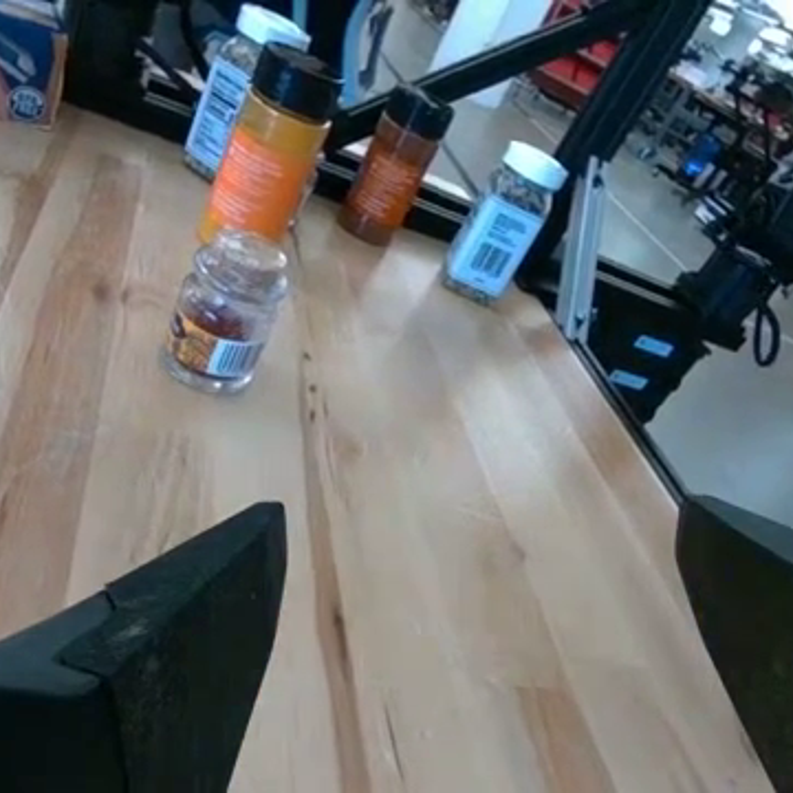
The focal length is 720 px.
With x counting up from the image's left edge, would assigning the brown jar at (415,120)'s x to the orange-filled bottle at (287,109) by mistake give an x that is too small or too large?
too large
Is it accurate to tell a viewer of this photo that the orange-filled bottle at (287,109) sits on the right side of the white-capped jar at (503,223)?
no
